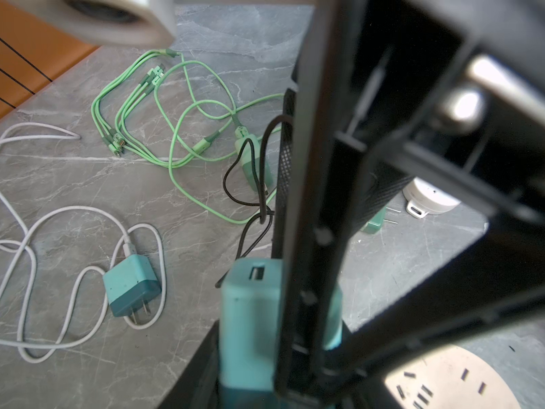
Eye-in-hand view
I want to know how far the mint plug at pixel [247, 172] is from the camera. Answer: 9 in
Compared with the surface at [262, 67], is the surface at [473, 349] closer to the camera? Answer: yes
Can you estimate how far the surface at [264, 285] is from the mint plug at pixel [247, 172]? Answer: 7 in
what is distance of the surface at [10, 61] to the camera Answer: 15 in
